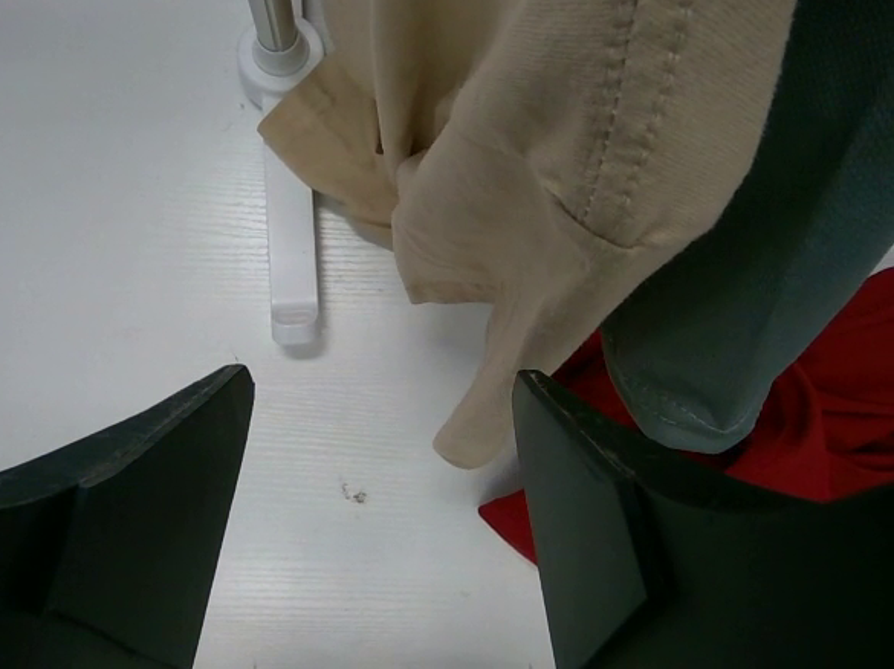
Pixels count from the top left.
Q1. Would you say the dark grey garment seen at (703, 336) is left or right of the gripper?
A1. Right.

